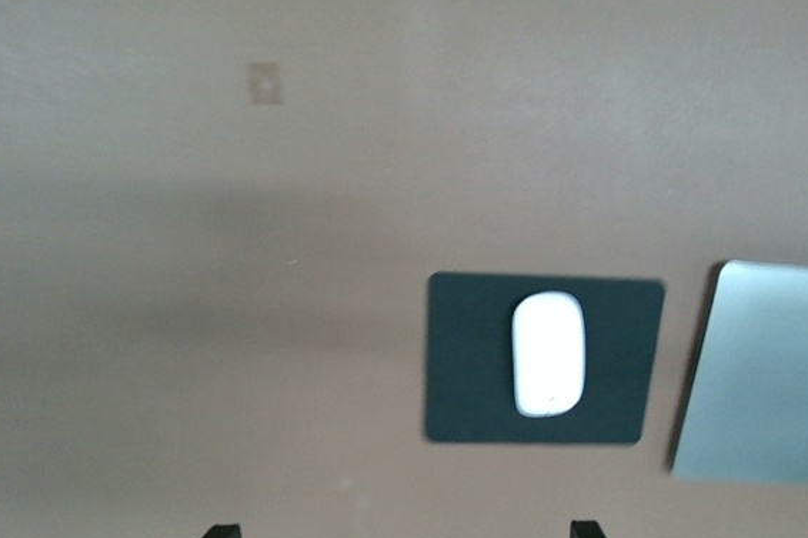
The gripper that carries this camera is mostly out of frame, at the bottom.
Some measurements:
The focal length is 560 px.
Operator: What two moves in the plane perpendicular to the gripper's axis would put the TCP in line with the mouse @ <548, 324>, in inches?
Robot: Right 3.9 in; up 1.3 in.
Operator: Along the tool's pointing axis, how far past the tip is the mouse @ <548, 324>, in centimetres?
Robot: 31.0 cm.
